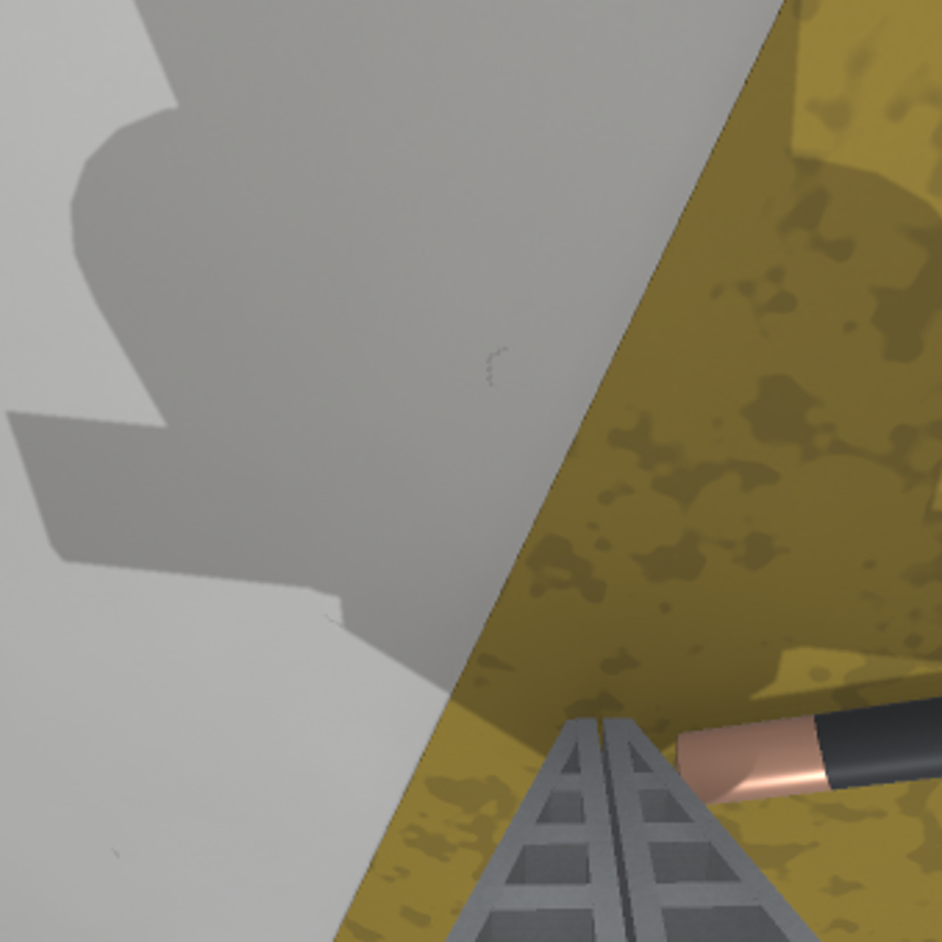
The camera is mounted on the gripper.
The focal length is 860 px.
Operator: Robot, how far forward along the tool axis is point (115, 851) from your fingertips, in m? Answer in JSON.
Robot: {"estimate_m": 0.028}
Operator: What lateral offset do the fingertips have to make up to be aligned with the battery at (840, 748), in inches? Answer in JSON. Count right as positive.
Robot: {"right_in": 1.3}
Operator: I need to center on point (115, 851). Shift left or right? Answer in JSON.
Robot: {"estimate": "left"}
